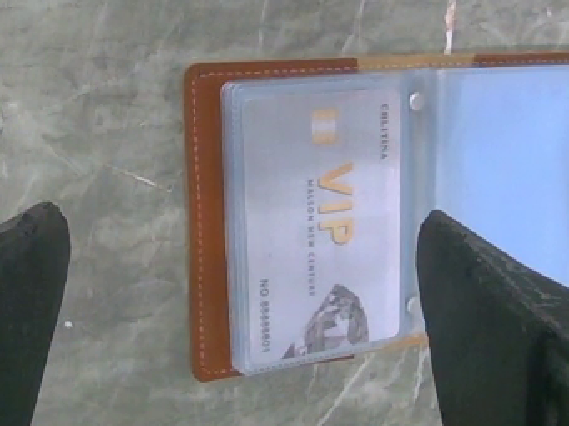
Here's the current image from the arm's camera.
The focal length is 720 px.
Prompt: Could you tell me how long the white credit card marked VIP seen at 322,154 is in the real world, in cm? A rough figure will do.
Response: 9 cm.

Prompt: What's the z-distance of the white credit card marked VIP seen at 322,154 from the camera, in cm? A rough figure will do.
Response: 23 cm.

